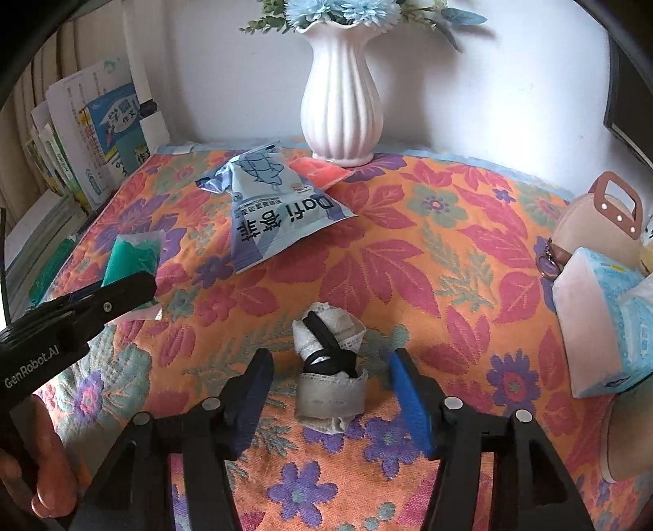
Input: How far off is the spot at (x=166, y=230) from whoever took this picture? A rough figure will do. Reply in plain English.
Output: In this image, the depth of the spot at (x=166, y=230) is roughly 21 centimetres.
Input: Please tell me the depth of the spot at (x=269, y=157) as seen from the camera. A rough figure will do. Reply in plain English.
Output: Relative to the camera, the spot at (x=269, y=157) sits at a depth of 18 centimetres.
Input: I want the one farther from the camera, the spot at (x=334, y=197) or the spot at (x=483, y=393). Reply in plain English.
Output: Comparing how far the spot at (x=334, y=197) and the spot at (x=483, y=393) are from the camera, the farther is the spot at (x=334, y=197).
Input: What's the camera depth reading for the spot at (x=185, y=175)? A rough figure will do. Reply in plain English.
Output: The spot at (x=185, y=175) sits 29 centimetres from the camera.
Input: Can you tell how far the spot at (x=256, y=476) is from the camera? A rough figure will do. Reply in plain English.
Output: The depth of the spot at (x=256, y=476) is 9 centimetres.
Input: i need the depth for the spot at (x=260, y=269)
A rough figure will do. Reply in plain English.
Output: The distance from the camera to the spot at (x=260, y=269) is 17 centimetres.
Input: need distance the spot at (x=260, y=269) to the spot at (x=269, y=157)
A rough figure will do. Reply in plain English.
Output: The real-world distance between the spot at (x=260, y=269) and the spot at (x=269, y=157) is approximately 9 centimetres.
